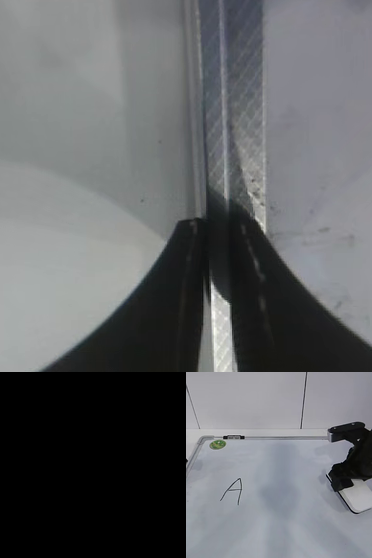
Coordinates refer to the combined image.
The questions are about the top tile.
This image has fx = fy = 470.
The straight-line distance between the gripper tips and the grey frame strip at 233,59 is 2.0 in.
